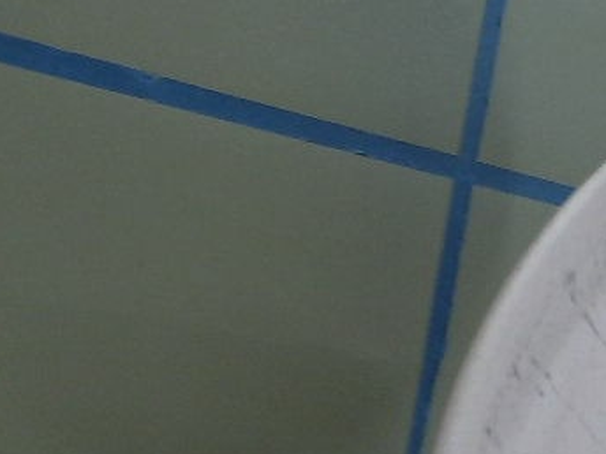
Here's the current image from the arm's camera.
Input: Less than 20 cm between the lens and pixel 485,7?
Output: no
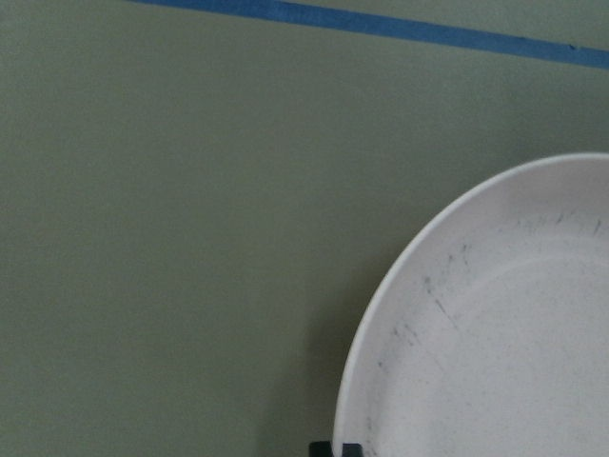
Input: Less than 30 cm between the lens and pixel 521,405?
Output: yes
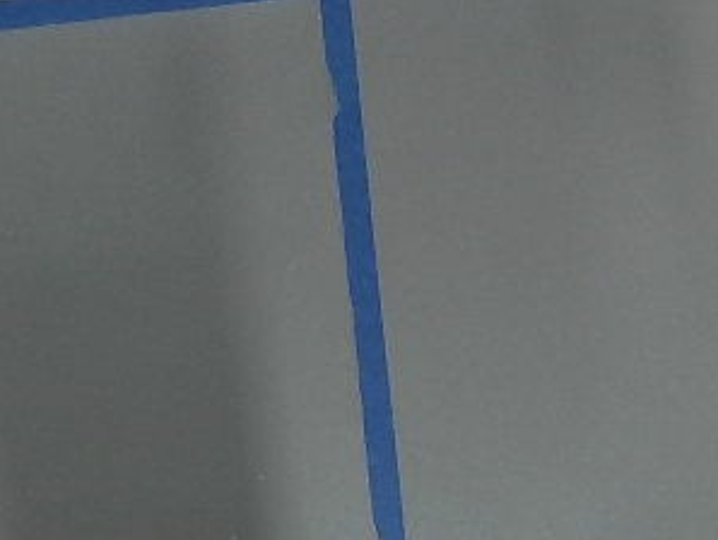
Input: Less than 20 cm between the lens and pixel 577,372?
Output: no
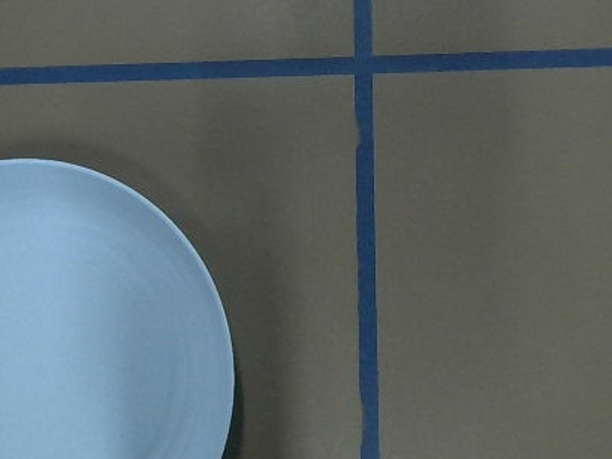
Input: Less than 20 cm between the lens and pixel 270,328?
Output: no
